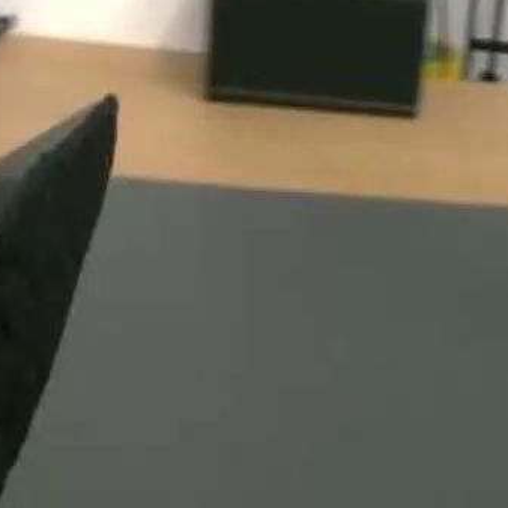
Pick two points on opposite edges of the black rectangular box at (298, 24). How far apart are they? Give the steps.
True span: about 19.4 cm
Opposite edges: (211, 17), (424, 35)
Span in the image = sqrt((424 - 211)^2 + (35 - 17)^2) = 214 px
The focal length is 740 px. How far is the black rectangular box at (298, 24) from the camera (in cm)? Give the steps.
Depth = focal length * true span / span in the image = 740 * 19.4 / 214 = 67.1 cm
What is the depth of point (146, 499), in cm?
31.4
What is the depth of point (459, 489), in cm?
34.0
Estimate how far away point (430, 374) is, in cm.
40.1
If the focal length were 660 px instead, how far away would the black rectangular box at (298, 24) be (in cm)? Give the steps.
Depth = focal length * true span / span in the image = 660 * 19.4 / 214 = 59.8 cm
